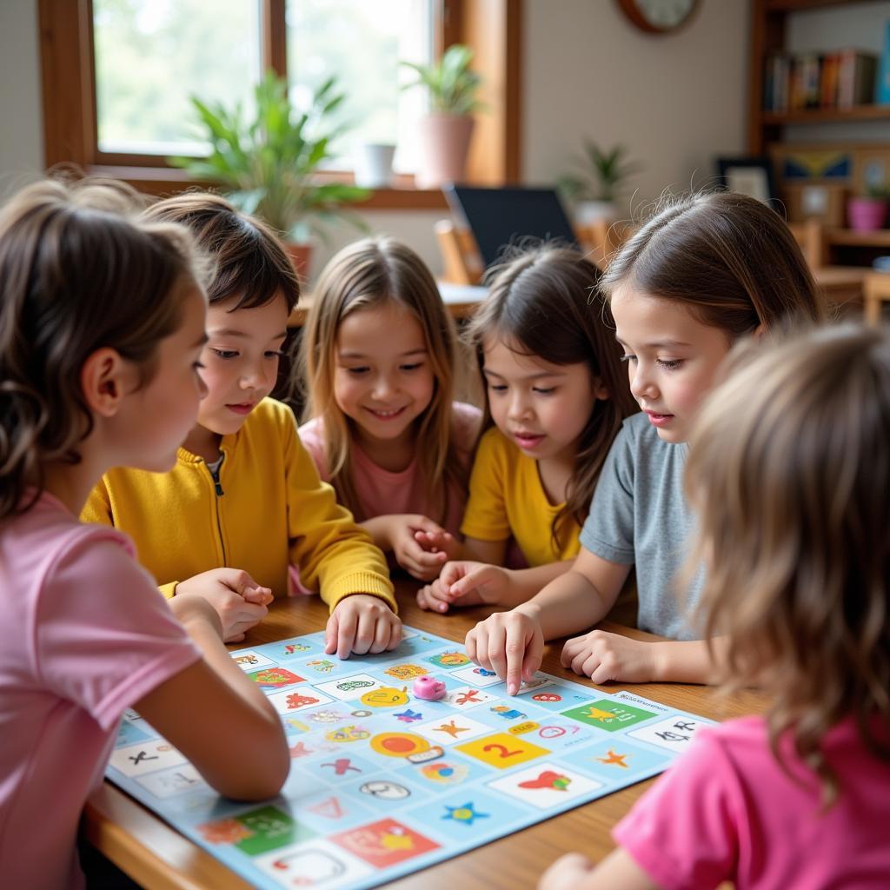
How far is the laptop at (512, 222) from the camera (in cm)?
328.3
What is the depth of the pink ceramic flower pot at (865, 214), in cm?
450.8
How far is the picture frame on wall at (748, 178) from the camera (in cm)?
465.2
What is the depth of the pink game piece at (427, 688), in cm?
108.3
